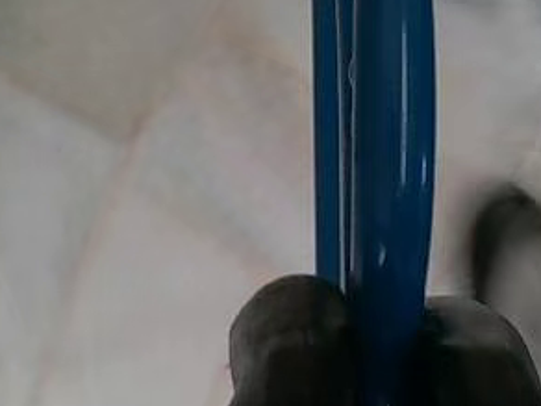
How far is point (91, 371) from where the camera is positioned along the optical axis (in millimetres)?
680

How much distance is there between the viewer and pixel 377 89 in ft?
0.243

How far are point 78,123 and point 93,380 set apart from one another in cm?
22.9

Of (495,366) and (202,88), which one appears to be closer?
(495,366)

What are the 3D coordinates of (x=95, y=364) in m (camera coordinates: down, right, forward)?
(0.145, -0.156, 0.678)

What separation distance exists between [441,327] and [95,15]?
608mm

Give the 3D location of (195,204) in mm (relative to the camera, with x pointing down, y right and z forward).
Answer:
(2, -62, 646)

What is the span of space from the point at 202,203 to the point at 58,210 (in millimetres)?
127

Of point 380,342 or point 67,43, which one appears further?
point 67,43

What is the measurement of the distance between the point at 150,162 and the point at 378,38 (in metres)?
0.582

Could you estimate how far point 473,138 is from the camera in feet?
1.980

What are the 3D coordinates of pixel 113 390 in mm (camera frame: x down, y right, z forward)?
(168, -139, 677)

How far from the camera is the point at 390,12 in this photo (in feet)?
0.240

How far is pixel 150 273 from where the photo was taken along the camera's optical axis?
0.659 meters

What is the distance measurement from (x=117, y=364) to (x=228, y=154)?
0.700ft

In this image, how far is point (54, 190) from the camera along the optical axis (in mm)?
661

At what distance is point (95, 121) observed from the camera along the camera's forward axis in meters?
0.648

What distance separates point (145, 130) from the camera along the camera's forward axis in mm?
643

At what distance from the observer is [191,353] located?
0.664 meters

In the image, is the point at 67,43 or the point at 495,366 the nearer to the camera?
the point at 495,366

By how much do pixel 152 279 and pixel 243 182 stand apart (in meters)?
0.117
